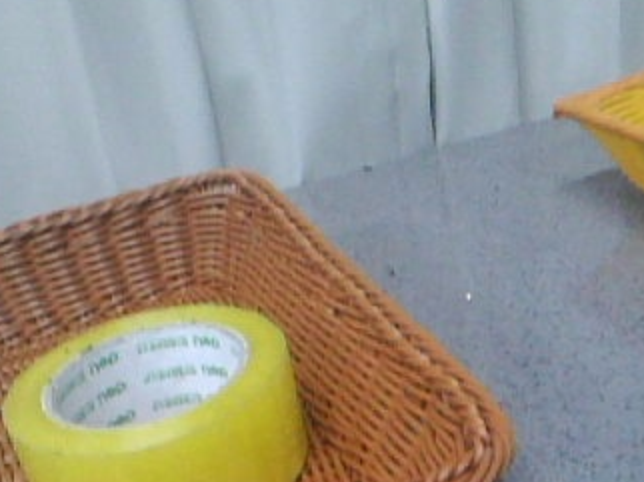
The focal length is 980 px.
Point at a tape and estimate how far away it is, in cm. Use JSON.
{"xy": [159, 431], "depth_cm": 34.8}
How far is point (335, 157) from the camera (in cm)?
73.5
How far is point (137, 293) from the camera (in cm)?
56.2
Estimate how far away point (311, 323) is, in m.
0.453
